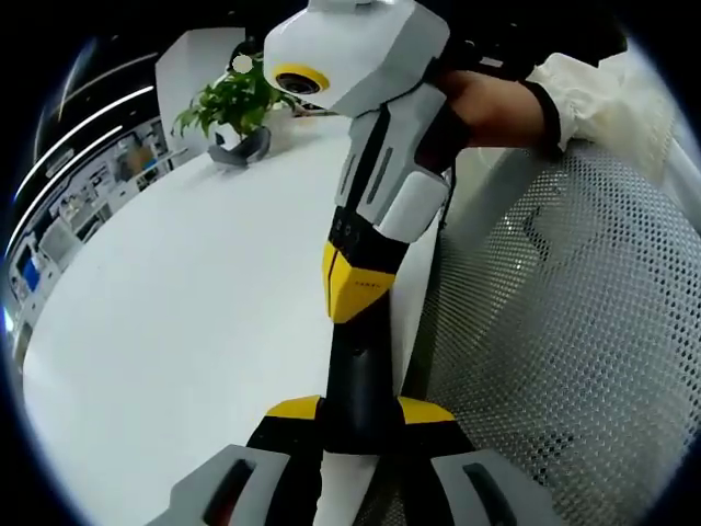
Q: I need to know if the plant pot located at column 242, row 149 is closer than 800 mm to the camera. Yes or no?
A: Yes
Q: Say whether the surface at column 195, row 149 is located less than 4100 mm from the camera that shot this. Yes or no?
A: Yes
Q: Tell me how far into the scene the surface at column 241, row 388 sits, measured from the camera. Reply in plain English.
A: 129 mm from the camera.
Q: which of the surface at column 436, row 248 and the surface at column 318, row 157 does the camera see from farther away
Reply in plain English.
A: The more distant is the surface at column 318, row 157.
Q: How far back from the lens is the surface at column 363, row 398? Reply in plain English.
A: I'd say 106 mm.
